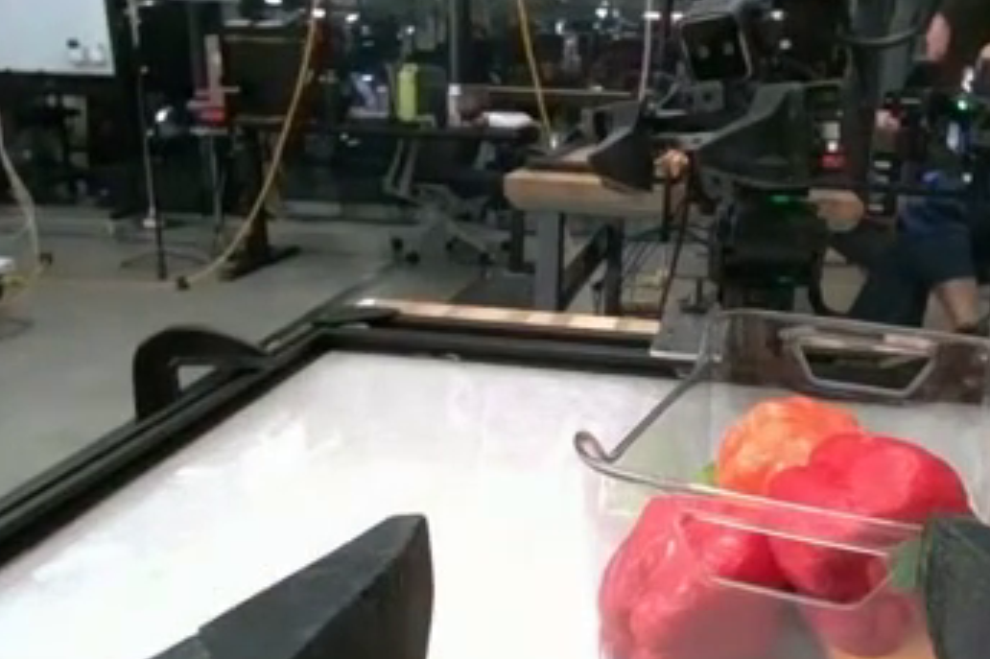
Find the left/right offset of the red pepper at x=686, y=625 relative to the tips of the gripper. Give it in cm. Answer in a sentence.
The lateral move that lines the hand up with the red pepper at x=686, y=625 is 2.4 centimeters right.
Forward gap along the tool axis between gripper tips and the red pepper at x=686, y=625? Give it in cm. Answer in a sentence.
Along where the gripper points, the separation between its tips and the red pepper at x=686, y=625 is 19.2 centimeters.
